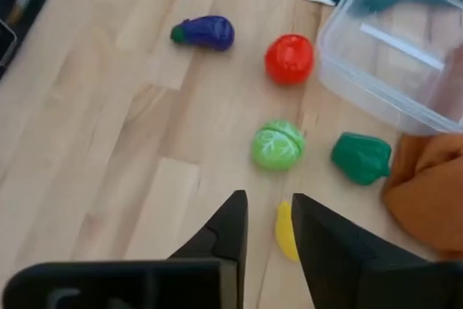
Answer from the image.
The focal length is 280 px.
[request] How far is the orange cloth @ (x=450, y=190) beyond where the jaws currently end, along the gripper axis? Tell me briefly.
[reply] About 12.2cm, forward only.
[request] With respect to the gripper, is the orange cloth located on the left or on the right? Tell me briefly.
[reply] It's right for the orange cloth.
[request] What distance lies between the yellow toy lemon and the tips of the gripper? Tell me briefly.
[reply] That's about 15.2cm.
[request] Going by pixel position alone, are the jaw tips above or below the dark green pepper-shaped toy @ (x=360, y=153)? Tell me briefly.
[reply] In the image, the jaw tips are below the dark green pepper-shaped toy @ (x=360, y=153).
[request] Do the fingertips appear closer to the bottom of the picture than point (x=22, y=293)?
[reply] No.
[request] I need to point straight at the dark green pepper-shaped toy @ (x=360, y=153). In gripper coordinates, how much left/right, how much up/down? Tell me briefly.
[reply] Move 10.5cm to the right and 3.5cm down.
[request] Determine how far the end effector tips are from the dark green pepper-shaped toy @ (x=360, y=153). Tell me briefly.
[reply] About 19.3cm.
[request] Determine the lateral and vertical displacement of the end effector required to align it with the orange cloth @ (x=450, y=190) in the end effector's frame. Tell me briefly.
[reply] The gripper should go 17.3cm to the right and 5.6cm down.
